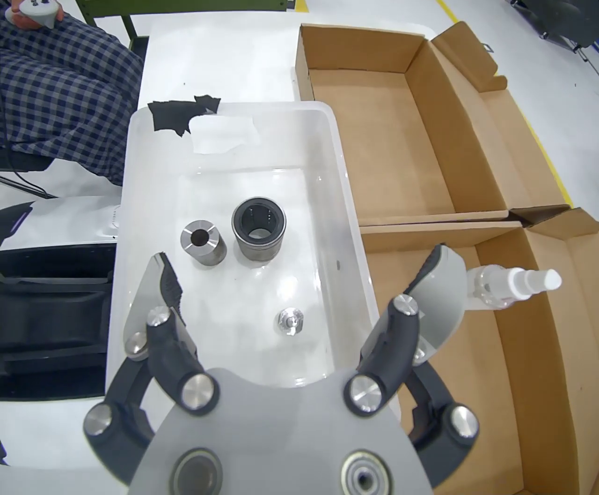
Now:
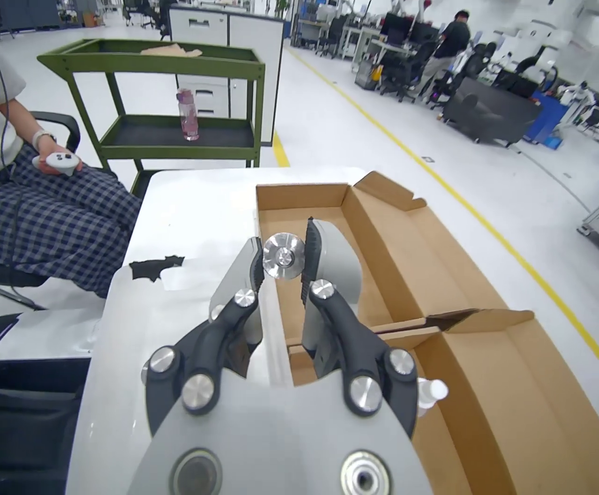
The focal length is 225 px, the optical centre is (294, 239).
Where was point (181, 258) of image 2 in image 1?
[217, 101]
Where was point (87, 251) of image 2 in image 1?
[88, 125]
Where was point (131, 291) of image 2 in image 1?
[153, 148]
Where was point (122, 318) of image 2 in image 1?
[146, 185]
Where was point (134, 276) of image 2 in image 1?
[155, 126]
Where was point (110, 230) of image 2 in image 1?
[110, 98]
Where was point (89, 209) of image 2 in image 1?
[80, 72]
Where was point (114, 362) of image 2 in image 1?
[146, 235]
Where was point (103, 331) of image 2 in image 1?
[125, 194]
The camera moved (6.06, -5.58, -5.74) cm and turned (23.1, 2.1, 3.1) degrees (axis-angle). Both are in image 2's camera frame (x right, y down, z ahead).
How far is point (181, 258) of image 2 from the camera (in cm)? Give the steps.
Same point in image 1: (217, 101)
Lens distortion: small
With the camera's turn undone = (217, 101) rotated by (-23.1, -2.1, -3.1) degrees = (215, 209)
Shift in y = 209 - 258 = -49 px
Pixels from centre = 209 - 239 = -30 px
Depth = (focal length · move down - pixels from centre · move ahead) / shift = (225 · (-5.58) - (-30) · (-5.74)) / (-49) = (-1255.5 - 172.2) / (-49) = -1427.7 / (-49) = 29.1 cm
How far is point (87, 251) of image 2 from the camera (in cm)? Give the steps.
Same point in image 1: (88, 125)
Lens distortion: too large to triangulate
Estimated depth ≈ 51.5 cm
